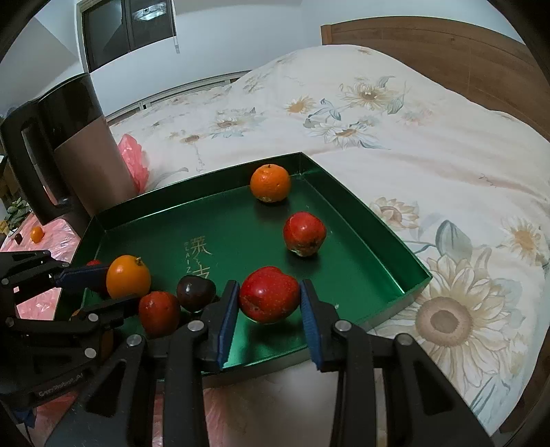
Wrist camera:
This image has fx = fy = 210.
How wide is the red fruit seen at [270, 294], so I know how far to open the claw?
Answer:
1.2 inches.
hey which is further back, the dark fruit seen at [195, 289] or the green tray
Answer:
The green tray.
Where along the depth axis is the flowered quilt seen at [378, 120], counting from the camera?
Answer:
14.5 inches.
